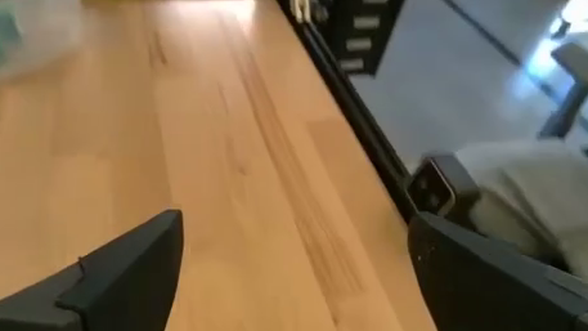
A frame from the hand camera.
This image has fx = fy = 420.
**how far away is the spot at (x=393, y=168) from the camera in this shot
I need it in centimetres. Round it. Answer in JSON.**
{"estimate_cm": 43}

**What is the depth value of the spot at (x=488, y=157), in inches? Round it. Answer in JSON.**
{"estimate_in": 27}

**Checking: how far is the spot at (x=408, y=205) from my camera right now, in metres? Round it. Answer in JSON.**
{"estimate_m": 0.39}

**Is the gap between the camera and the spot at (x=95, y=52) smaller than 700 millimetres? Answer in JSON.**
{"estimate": true}

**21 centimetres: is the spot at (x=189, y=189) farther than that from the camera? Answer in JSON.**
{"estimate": true}

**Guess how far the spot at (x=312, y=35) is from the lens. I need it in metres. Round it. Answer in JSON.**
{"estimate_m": 0.57}

